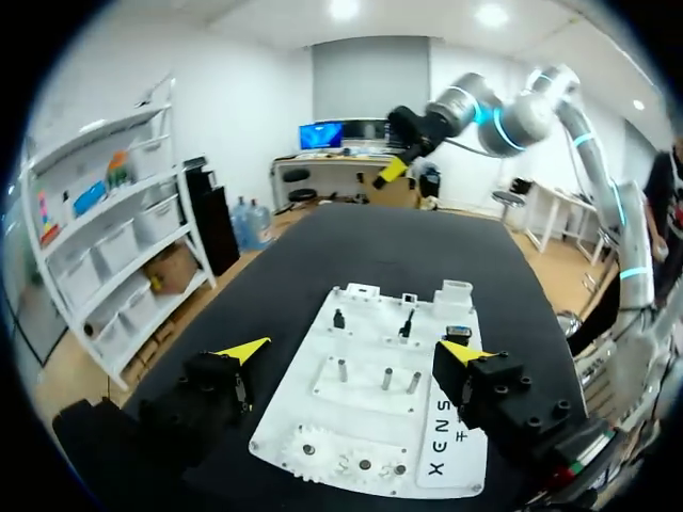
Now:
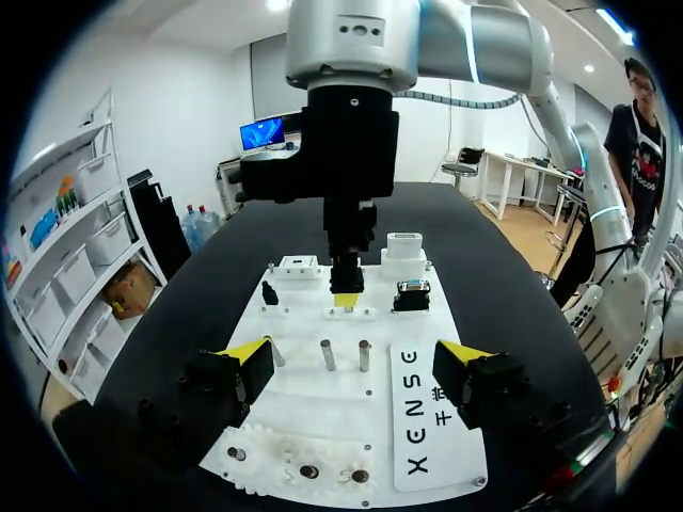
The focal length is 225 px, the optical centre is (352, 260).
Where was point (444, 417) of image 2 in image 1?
[462, 436]
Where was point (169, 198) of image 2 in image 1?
[221, 188]
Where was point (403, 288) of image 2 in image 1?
[450, 331]
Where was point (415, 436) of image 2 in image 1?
[439, 447]
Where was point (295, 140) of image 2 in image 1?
[351, 146]
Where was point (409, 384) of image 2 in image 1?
[441, 407]
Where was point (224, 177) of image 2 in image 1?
[278, 173]
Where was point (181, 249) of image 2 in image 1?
[229, 238]
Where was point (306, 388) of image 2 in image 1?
[363, 402]
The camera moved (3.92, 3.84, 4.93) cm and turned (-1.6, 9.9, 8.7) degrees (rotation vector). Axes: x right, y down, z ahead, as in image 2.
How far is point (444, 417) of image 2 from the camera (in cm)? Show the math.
In image 1: (462, 436)
Lens distortion: too large to triangulate
Depth ≈ 14.1 cm
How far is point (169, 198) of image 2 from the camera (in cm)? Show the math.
In image 1: (221, 188)
Lens distortion: too large to triangulate
Depth ≈ 125.1 cm
